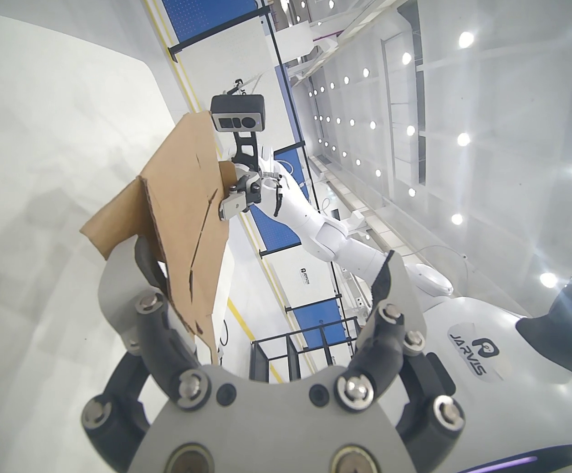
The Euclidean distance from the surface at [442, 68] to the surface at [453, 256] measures 3.39 m.
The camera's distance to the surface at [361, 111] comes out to 5.82 m.
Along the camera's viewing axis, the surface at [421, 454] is 0.05 m out.
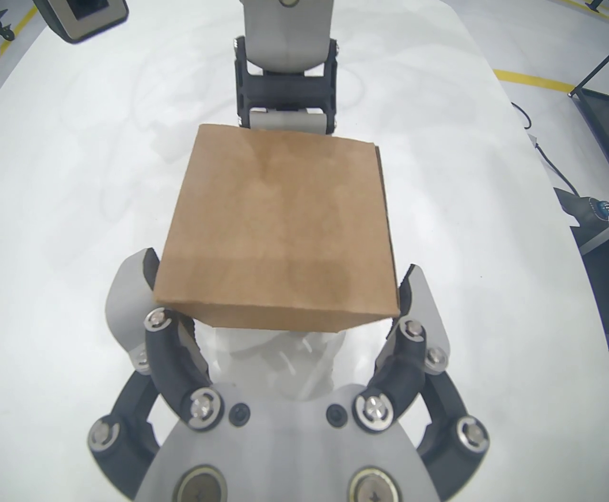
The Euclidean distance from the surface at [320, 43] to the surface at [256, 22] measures 0.03 m.
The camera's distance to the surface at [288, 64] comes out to 0.10 m.
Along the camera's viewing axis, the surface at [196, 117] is 0.20 m out.
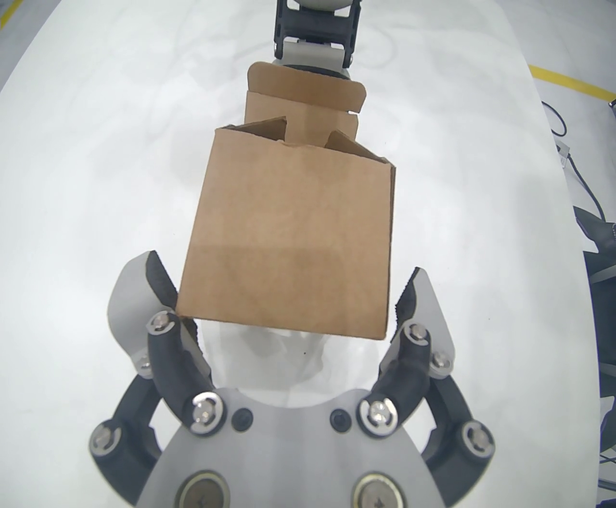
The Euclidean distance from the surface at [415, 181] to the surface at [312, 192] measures 0.15 m.
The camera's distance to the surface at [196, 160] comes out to 0.19 m.
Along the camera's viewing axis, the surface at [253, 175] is 0.10 m out.
